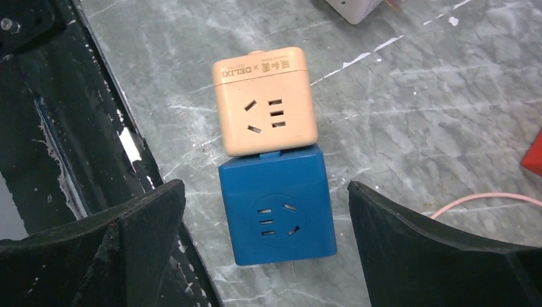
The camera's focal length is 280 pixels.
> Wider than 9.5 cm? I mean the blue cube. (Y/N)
N
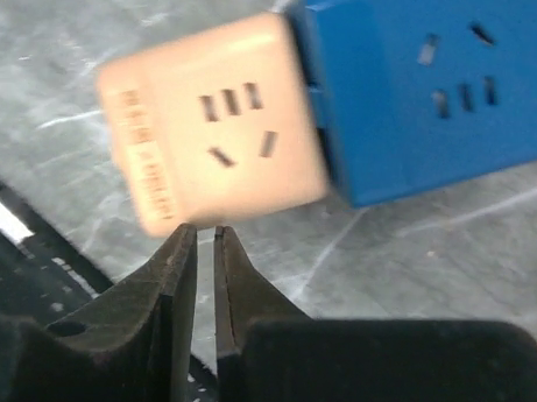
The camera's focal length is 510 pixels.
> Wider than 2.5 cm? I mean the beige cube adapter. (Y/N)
Y
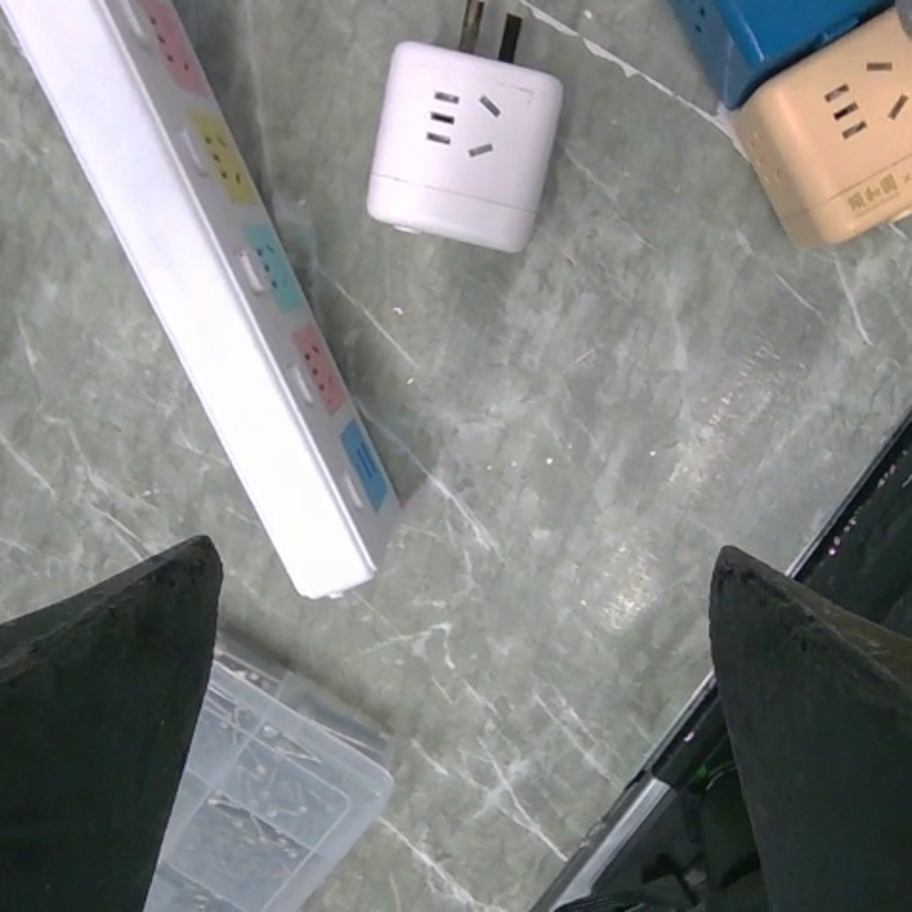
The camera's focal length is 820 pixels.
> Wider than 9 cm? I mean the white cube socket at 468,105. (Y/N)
N
